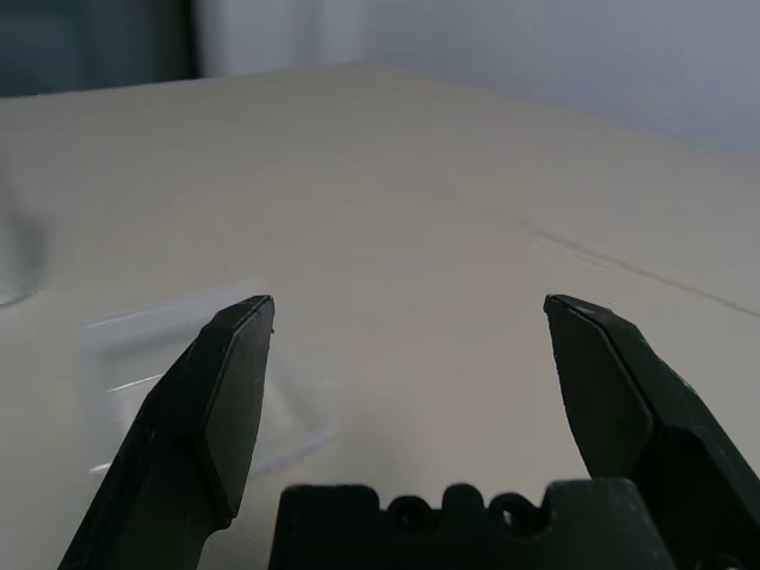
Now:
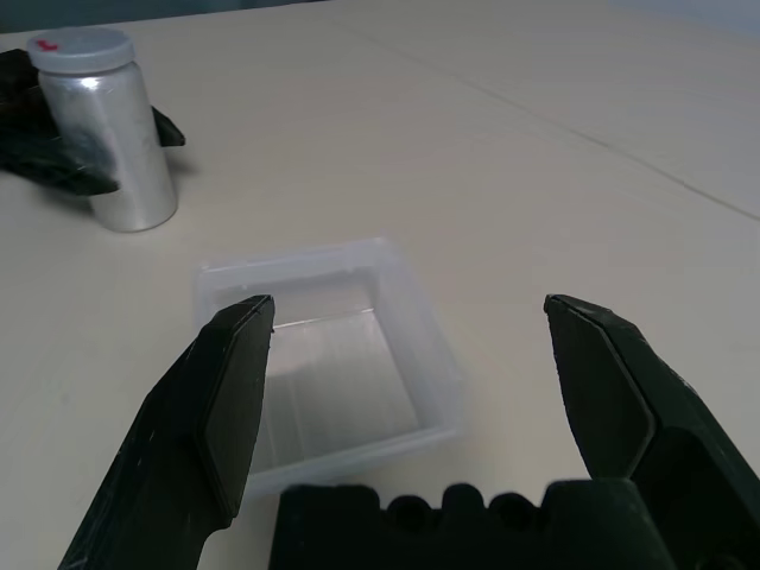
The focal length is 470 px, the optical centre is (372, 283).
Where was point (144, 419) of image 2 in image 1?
on the gripper
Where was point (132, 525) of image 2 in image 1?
on the gripper
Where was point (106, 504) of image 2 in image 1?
on the gripper
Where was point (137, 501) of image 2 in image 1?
on the gripper
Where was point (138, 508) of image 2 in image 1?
on the gripper
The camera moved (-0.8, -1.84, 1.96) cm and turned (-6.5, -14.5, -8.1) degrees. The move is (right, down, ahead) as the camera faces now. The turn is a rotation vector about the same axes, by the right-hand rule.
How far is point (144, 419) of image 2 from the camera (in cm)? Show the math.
Same point in image 1: it moves with the camera, so can't triangulate
Depth by eye ~ 7.7 cm
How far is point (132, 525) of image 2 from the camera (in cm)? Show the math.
Same point in image 1: it moves with the camera, so can't triangulate
Depth by eye ~ 6.3 cm
